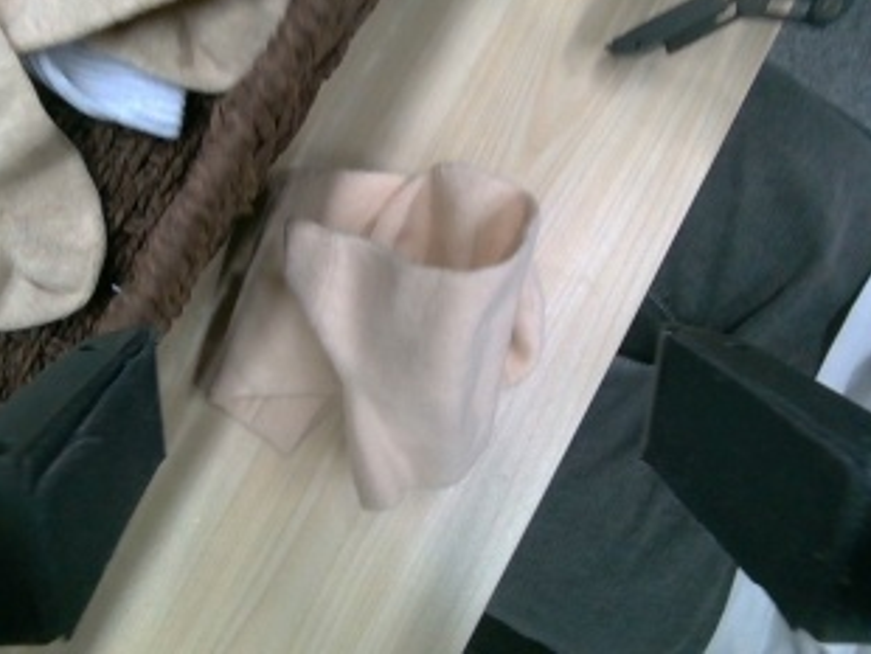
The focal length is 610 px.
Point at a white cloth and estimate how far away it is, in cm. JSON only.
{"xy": [110, 91], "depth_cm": 19.2}
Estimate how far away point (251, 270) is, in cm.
21.5
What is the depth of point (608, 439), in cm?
36.4
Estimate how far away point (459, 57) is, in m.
0.232
